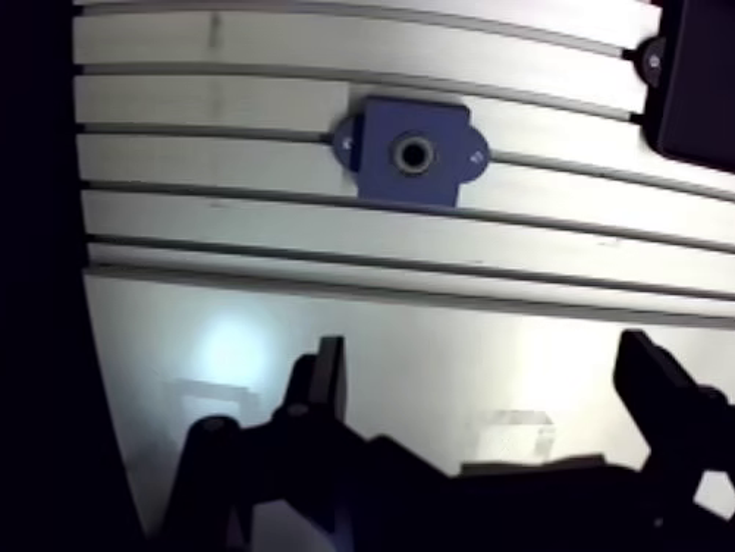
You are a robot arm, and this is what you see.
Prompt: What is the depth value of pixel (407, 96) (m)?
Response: 0.404 m

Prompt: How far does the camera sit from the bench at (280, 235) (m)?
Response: 0.459 m

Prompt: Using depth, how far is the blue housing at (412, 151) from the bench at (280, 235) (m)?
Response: 0.131 m

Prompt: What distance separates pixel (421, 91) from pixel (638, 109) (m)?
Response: 0.176 m

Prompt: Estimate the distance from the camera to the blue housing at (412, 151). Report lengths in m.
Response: 0.402 m

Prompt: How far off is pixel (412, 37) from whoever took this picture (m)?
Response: 0.383 m

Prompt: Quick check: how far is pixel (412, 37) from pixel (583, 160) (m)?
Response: 0.166 m

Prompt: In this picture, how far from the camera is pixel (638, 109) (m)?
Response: 0.399 m

